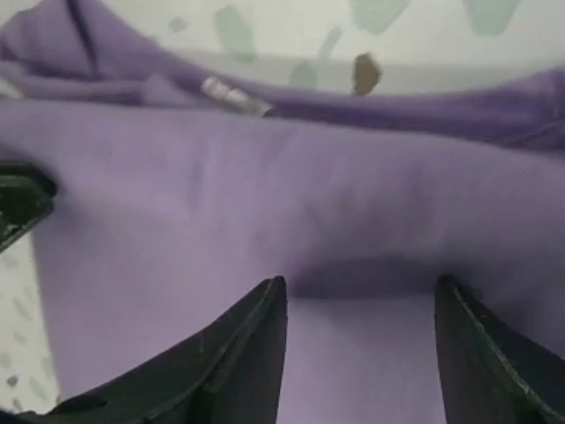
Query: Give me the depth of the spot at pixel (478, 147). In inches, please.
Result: It's about 5.1 in away.
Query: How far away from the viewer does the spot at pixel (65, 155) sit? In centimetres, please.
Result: That's 18.6 cm.
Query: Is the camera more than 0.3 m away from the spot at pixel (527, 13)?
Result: no
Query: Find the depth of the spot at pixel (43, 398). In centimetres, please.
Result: I'd estimate 36.7 cm.
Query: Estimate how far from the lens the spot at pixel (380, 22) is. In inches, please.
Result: Maybe 6.2 in.
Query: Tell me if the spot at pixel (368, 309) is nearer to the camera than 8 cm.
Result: no
